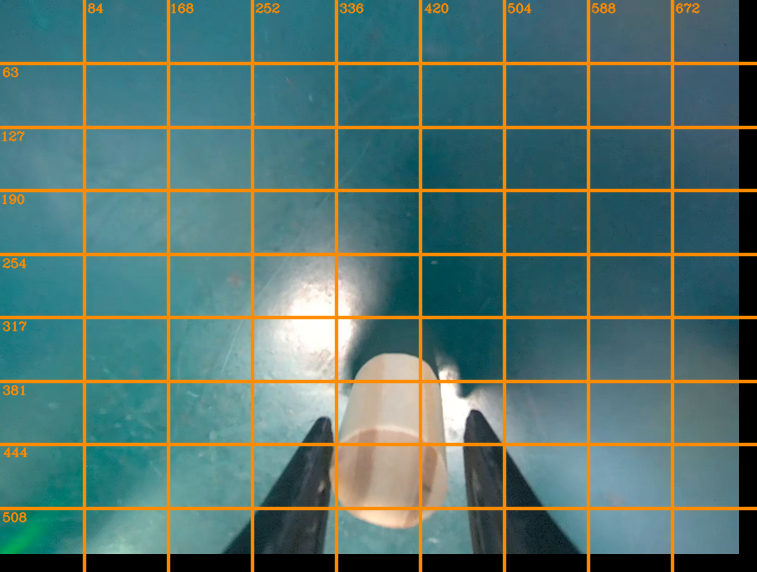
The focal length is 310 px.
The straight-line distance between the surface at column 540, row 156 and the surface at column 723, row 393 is 90 millimeters.
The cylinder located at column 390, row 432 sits 78 millimeters from the camera.
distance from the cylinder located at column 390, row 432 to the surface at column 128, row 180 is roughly 104 millimeters
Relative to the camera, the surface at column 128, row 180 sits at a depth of 100 millimeters.
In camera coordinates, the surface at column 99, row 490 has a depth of 147 millimeters.
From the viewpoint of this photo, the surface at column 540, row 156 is 78 millimeters away.
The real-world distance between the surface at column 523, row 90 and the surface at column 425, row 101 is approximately 25 millimeters.
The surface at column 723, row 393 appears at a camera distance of 89 millimeters.
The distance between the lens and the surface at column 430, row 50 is 75 millimeters.
